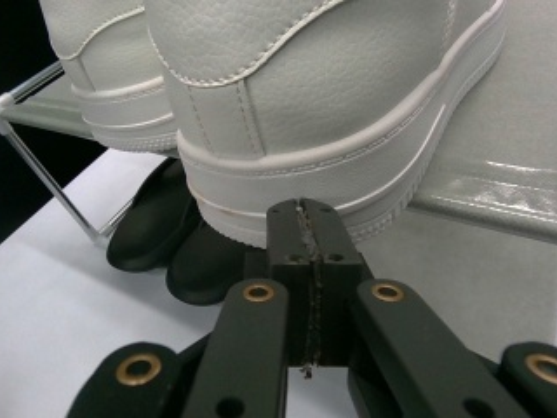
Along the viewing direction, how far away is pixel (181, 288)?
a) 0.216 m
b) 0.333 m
b
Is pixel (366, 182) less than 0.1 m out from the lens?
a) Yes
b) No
b
